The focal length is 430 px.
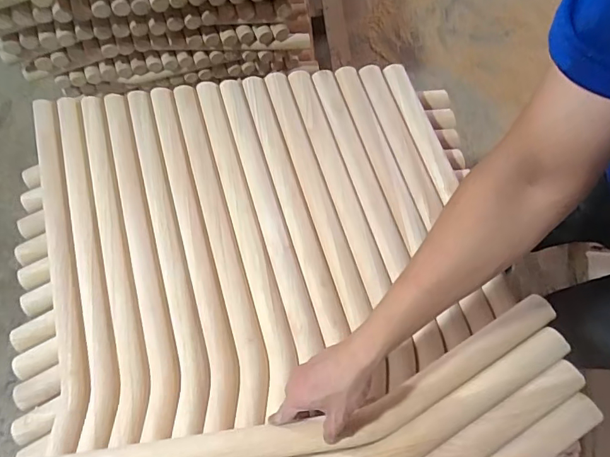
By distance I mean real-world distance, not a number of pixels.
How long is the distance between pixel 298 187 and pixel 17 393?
507 millimetres

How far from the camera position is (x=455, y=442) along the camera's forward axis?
53.1cm

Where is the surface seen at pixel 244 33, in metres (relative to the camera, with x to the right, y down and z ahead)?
(-0.154, -0.504, 1.100)

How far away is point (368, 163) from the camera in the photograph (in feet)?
2.231

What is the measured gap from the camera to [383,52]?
1.564 metres

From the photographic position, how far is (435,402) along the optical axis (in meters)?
0.547

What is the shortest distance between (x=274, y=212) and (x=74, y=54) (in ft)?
2.733

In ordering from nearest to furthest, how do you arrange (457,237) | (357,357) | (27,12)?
(457,237) → (357,357) → (27,12)

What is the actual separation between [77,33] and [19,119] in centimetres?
107.0

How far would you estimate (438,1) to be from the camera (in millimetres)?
1590

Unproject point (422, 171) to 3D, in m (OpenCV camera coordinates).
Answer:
(0.183, -0.089, 0.668)

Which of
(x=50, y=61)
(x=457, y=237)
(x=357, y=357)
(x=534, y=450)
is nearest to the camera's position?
(x=457, y=237)

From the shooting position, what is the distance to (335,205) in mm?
662

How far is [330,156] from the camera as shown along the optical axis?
2.260 feet

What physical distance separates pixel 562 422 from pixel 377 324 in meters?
0.282

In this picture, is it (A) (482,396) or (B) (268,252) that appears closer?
(A) (482,396)

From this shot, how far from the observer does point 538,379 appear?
1.790 ft

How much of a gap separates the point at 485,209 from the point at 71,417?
1.874 ft

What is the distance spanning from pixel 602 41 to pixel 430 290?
0.785ft

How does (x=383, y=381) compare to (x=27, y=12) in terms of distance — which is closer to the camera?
(x=383, y=381)

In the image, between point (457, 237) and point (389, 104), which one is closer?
point (457, 237)

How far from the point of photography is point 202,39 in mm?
1115

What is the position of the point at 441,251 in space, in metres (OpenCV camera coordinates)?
(0.128, 0.021, 0.406)
